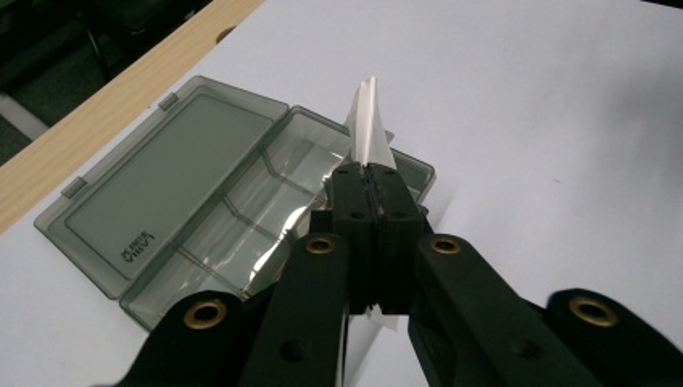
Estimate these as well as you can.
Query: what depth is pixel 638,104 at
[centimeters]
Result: 32.6 centimeters
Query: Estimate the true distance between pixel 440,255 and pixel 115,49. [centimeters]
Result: 148.4 centimeters
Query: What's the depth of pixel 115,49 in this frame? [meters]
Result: 1.205 meters
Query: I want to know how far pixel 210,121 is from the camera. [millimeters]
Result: 335 millimeters
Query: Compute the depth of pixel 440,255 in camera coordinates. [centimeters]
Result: 7.2 centimeters
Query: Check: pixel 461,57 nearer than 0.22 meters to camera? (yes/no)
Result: no
